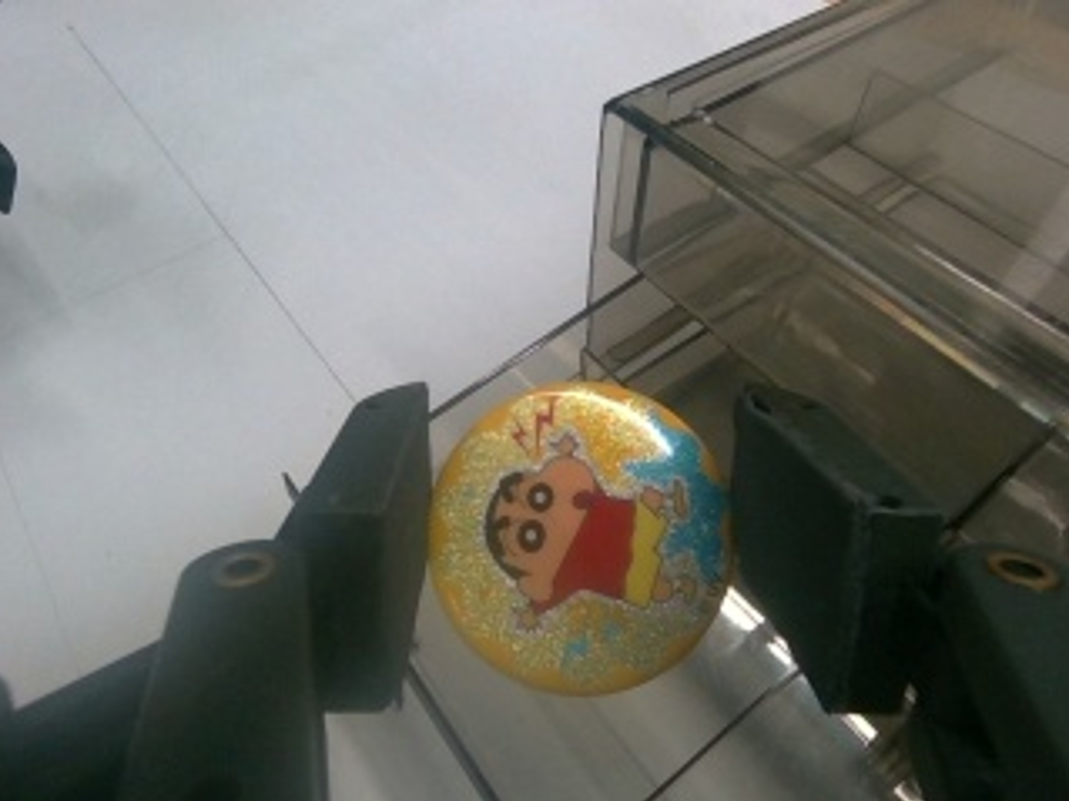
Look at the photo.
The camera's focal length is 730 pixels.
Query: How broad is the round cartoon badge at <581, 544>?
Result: 3.5 cm.
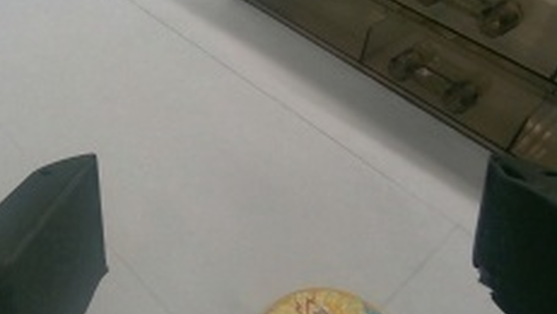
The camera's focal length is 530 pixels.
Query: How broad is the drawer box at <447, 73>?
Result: 2.8 cm.
